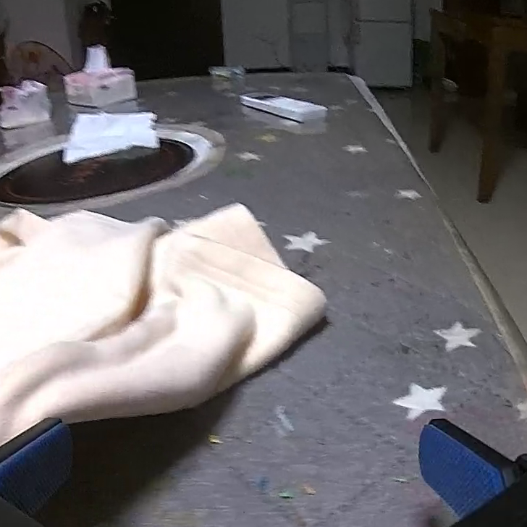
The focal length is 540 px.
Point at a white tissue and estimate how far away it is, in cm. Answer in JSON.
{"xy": [98, 133], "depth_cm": 67.7}
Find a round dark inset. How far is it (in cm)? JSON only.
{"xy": [41, 179], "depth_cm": 55.8}
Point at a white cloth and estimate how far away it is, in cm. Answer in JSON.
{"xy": [73, 316], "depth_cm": 24.8}
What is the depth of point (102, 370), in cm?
19.0
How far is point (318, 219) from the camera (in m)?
0.399
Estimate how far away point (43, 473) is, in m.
0.109
